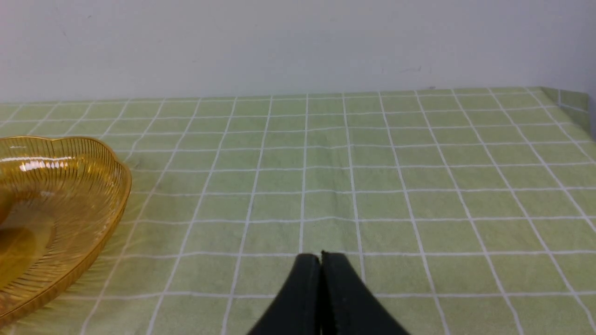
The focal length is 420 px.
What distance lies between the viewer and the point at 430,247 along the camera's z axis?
33.5cm

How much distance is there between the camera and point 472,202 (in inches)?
14.89

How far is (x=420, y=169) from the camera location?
424 mm

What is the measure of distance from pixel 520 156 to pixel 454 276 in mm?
190

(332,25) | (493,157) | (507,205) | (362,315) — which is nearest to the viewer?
(362,315)

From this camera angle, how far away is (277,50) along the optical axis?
1.790ft

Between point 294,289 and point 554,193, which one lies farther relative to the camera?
point 554,193

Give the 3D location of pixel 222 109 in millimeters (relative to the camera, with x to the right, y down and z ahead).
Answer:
(-109, -85, 549)

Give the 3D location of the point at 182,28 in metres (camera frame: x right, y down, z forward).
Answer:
(-0.155, -0.183, 0.528)

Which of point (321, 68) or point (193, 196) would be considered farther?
point (321, 68)

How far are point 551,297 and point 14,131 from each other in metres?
0.585

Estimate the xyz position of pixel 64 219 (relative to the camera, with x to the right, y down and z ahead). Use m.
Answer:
(-0.212, 0.039, 0.371)

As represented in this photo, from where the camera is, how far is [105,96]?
58.4 centimetres

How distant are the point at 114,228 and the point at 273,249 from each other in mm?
126

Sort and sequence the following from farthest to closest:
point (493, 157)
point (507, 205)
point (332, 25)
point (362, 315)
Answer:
point (332, 25), point (493, 157), point (507, 205), point (362, 315)

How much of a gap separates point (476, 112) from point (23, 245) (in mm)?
487

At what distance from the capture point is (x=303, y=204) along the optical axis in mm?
385

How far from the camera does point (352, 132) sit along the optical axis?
48.7 centimetres

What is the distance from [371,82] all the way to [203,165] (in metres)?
0.263

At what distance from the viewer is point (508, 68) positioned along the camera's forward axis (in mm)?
561

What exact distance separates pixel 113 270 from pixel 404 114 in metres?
0.363

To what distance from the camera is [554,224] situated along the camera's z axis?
352mm

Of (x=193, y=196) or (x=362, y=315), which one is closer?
(x=362, y=315)
